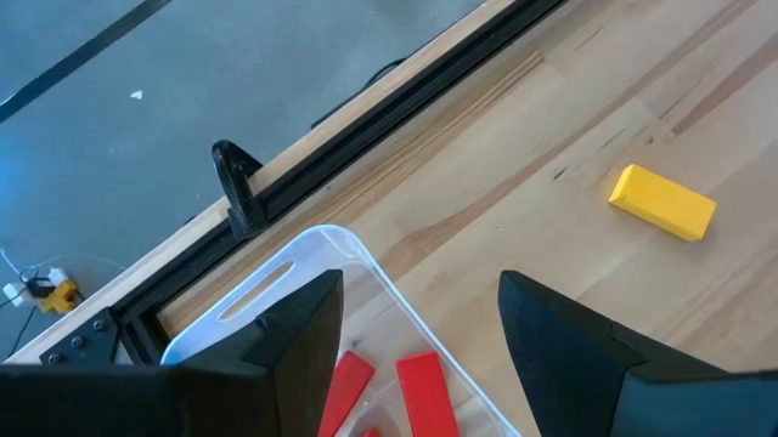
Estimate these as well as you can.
**Question:** Moving the yellow block at [649, 196] away from the photo's centre by pulling: which side is the puller on, left or right?
**Answer:** Right

**Question:** To move the yellow block at [649, 196] closer to the middle of the picture, which way would it have to go, left or right?
**Answer:** Left

